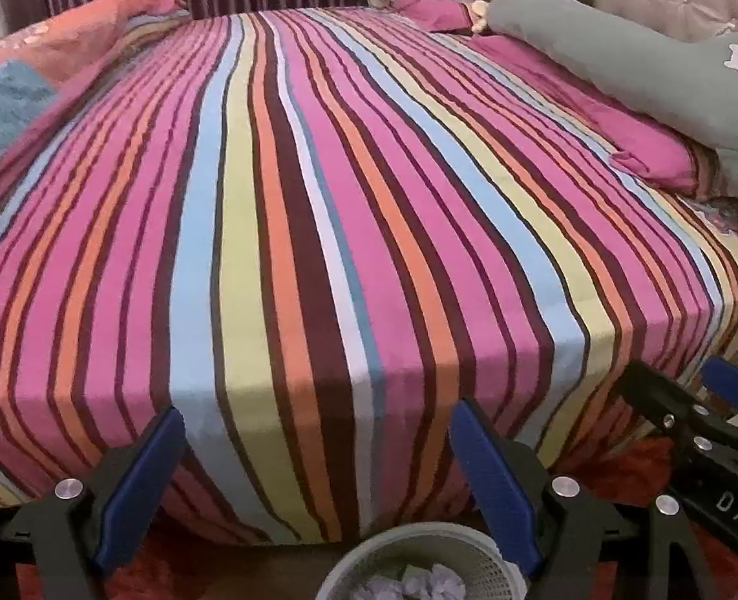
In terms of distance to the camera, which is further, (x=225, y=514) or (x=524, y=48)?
(x=524, y=48)

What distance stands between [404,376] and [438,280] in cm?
7.9

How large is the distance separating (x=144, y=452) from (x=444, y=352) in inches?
8.33

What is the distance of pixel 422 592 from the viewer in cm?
43.6

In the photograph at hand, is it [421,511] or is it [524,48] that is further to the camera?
[524,48]

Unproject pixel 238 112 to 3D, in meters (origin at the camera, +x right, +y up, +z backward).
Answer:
(-0.171, 0.259, -0.480)

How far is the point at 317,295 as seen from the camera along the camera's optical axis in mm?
277

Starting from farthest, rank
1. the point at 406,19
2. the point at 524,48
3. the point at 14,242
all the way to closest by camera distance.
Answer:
the point at 406,19 → the point at 524,48 → the point at 14,242

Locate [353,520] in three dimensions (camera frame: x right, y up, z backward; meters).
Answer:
(-0.011, -0.236, -0.382)

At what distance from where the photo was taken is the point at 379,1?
1661 millimetres

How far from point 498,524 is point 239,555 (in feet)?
2.090

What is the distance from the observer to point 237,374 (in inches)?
9.51

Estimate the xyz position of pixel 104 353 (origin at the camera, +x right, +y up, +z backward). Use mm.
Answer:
(-187, -38, -236)

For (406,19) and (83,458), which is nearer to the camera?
(83,458)

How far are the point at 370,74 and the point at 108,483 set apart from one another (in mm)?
696

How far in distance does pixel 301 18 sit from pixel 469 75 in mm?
769

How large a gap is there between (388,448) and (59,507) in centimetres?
25.6

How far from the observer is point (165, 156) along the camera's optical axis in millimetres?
400

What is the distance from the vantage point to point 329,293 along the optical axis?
0.914 ft

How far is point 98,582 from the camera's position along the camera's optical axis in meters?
0.043

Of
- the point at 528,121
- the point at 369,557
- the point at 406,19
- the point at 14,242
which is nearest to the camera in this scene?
the point at 14,242

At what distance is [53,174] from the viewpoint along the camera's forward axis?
0.383 m

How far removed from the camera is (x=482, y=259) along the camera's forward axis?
0.310 meters
